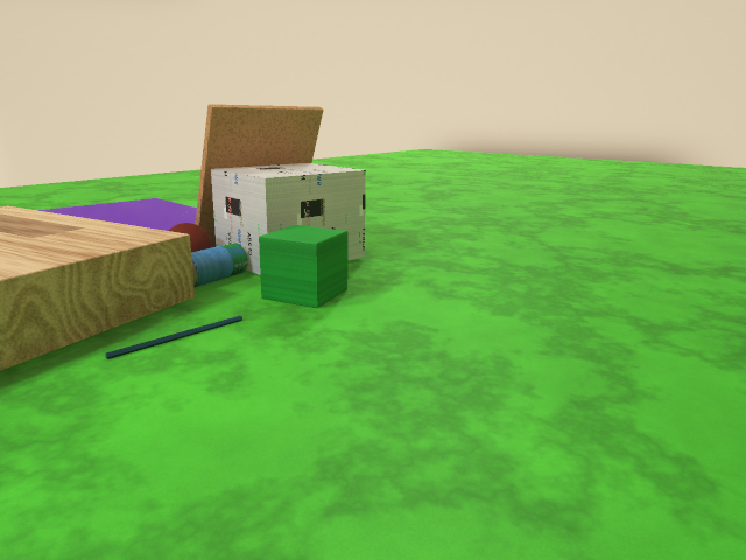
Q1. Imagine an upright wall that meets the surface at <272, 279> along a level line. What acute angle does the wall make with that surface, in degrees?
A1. 0

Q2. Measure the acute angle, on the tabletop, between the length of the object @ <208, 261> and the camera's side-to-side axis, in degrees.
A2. 56

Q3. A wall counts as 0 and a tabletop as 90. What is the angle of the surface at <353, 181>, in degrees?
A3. 0

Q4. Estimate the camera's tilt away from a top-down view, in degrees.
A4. 73

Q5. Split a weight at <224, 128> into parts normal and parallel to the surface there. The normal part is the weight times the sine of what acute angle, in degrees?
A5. 21

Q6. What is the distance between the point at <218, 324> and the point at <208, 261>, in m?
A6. 0.088

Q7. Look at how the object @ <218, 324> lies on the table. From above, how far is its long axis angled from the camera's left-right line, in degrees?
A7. 45

